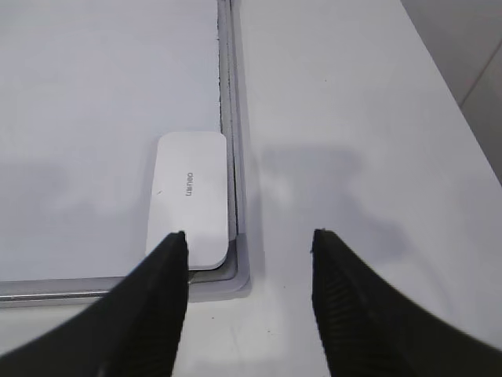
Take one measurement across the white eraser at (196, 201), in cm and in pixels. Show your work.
Actual span ≈ 5.9 cm
Edges: (150, 201), (227, 201)
Span in pixels = 227 − 150 = 77 px
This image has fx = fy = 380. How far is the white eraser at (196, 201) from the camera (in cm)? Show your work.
Distance = focal length × actual span / span in pixels = 380 × 5.9 / 77 = 29.1 cm
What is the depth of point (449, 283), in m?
0.311
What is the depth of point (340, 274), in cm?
9.2
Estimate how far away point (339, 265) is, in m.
0.094
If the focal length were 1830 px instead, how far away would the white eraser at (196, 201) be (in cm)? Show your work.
Distance = focal length × actual span / span in pixels = 1830 × 5.9 / 77 = 140.2 cm
